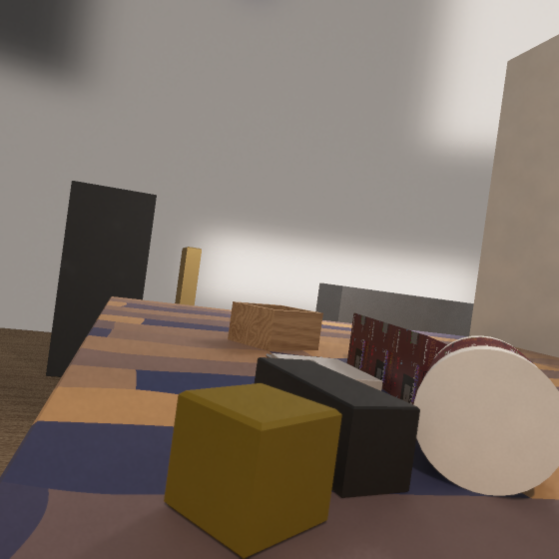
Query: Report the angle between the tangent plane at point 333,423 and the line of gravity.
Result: roughly 0 deg
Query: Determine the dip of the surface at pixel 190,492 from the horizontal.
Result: roughly 90 deg
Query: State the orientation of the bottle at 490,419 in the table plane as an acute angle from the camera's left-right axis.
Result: roughly 69 deg
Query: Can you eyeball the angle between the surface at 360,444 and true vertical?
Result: roughly 0 deg
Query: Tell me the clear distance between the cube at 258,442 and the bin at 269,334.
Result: roughly 29.5 centimetres
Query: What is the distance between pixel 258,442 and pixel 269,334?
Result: roughly 34.7 centimetres
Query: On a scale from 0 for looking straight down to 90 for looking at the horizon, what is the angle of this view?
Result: roughly 90 deg
